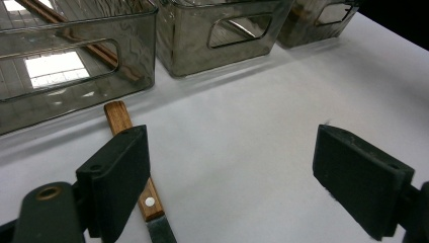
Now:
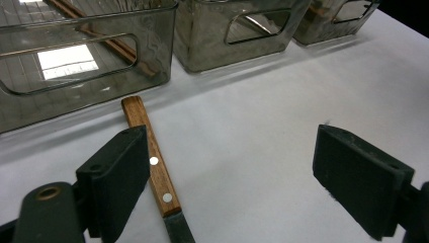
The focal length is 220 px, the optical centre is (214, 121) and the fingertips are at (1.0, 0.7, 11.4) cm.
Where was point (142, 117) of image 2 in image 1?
[124, 122]
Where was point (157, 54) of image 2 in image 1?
[140, 58]
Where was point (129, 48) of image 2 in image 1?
[111, 53]
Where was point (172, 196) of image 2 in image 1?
[155, 200]
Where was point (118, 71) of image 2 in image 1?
[101, 76]
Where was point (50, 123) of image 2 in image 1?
[30, 130]
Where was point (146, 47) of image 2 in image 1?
[128, 51]
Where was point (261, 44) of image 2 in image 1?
[245, 47]
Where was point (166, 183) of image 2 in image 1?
[149, 187]
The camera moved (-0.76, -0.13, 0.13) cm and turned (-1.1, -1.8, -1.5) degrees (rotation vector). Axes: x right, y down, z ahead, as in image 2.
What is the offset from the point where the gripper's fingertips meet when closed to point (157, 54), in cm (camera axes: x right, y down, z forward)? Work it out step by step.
In image 1: (140, 58)
Lens distortion: small
Without the rotation = (140, 58) rotated by (1.1, 1.8, 1.5) degrees = (149, 52)
Shift in x = 149 - 157 = -8 px, too small to triangulate
Estimated depth ≈ 17.9 cm
Right of the camera = (x - centre x) · depth / focal length = (157 - 214) · 17.9 / 220 = -4.6 cm
Down from the camera = (y - centre y) · depth / focal length = (54 - 121) · 17.9 / 220 = -5.5 cm
Offset = (right, down, depth) - fingertips = (-4.6, -5.5, 17.9) - (1.0, 0.7, 11.4) = (-5.6, -6.2, 6.5) cm
Would the fingertips close on that exact spot? no
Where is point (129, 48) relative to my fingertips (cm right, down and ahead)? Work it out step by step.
In image 1: (111, 53)
Lens distortion: small
Without the rotation = (111, 53) rotated by (1.1, 1.8, 1.5) degrees = (121, 47)
Shift in x = 121 - 129 = -8 px, too small to triangulate
Estimated depth ≈ 21.9 cm
Right of the camera ≈ -8.6 cm
Down from the camera ≈ -7.4 cm
Offset = (right, down, depth) - fingertips = (-8.6, -7.4, 21.9) - (1.0, 0.7, 11.4) = (-9.6, -8.1, 10.5) cm
Would the fingertips close on that exact spot? no
